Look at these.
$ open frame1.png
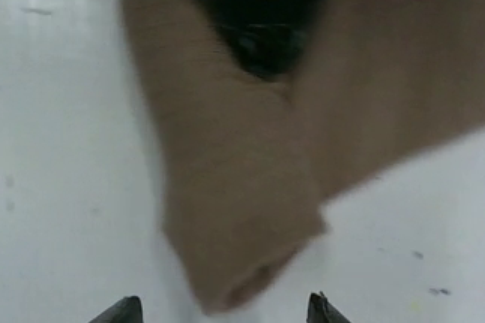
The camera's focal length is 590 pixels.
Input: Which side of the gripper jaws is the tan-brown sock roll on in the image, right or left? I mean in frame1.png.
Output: Right.
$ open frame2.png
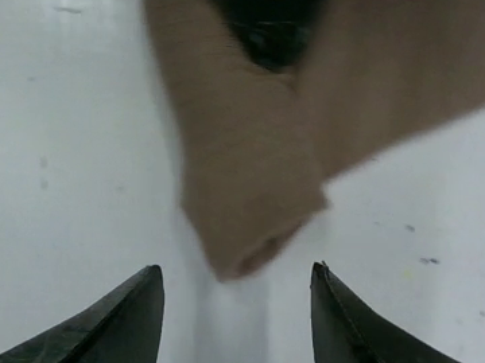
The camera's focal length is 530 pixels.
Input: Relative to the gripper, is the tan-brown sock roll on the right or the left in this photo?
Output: Right.
